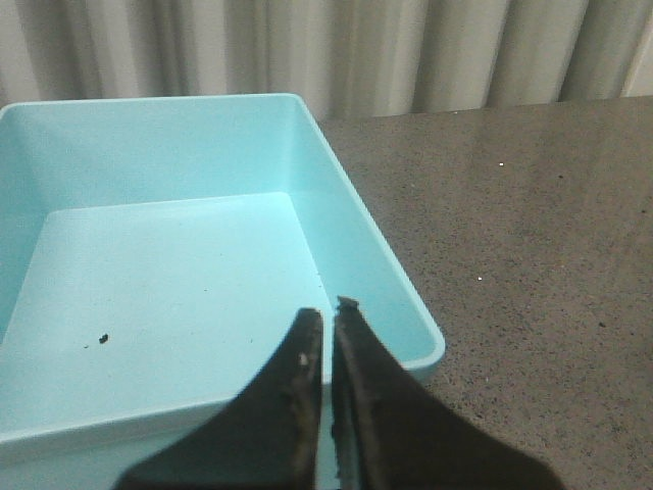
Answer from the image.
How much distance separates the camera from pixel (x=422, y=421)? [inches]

2.6

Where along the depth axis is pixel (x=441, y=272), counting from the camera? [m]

0.417

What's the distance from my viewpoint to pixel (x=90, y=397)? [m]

0.294

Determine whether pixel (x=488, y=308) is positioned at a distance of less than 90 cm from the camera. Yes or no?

Yes

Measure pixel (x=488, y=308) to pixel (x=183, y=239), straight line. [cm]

25.2

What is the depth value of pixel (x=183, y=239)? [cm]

42.3

